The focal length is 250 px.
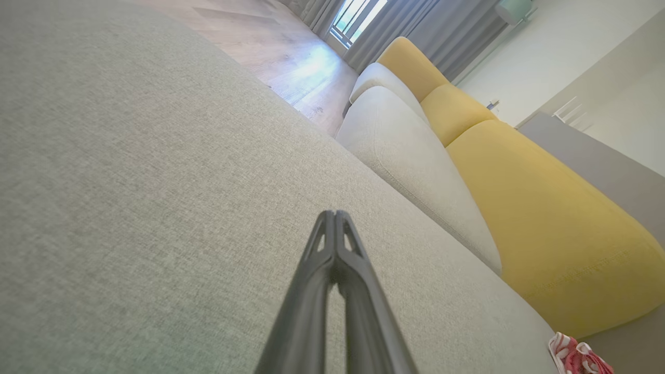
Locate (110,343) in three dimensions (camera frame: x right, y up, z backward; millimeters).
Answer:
(-93, -61, -101)

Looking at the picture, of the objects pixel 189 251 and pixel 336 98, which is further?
pixel 336 98

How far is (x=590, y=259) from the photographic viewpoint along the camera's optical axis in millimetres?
624

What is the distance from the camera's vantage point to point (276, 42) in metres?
1.838

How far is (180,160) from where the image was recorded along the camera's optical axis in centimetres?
17.5

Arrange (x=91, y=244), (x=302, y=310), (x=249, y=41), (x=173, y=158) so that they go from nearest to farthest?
(x=302, y=310) → (x=91, y=244) → (x=173, y=158) → (x=249, y=41)

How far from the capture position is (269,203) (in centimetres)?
20.1

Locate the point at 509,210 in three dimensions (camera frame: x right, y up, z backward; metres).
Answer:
(0.640, -0.046, -0.905)

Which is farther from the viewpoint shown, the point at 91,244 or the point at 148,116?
the point at 148,116

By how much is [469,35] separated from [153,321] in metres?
3.872

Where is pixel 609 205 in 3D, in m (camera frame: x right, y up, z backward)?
(0.797, -0.022, -0.692)

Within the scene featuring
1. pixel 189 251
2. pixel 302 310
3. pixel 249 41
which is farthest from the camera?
pixel 249 41

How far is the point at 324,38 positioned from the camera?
3186 millimetres

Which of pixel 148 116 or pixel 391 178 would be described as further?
pixel 391 178

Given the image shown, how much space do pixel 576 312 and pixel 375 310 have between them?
3.151 ft

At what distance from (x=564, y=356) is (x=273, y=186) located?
0.537 m

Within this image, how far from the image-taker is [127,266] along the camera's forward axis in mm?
119

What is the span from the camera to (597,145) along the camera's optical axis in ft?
3.653

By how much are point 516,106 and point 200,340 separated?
2296mm

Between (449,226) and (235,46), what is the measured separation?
4.491 ft

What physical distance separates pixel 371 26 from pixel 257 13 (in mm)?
1624

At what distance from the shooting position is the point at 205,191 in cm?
17.2

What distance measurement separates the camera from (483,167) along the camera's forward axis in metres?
1.185
